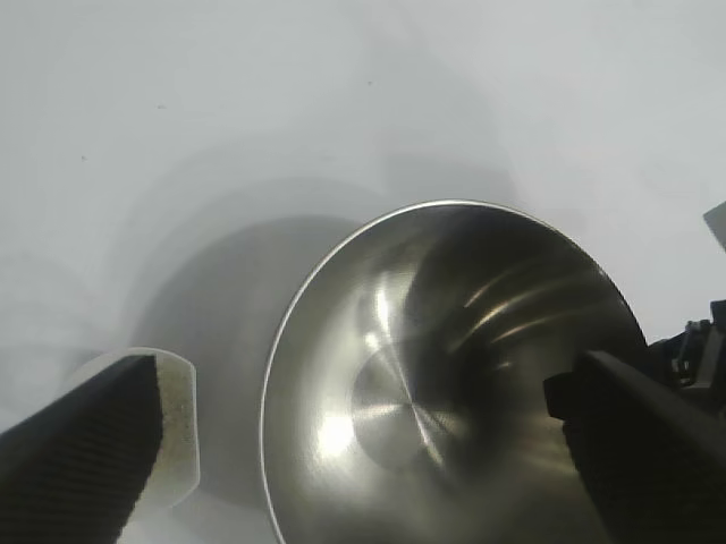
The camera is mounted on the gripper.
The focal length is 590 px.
Can you tell if pixel (548,142) is closer to the camera than pixel (394,295)?
A. Yes
B. No
B. No
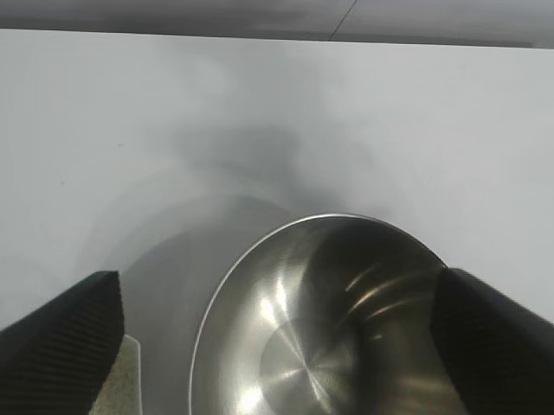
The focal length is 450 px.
Can you tell if pixel (62,136) is closer to the camera than pixel (458,252)?
A. Yes
B. No
A. Yes
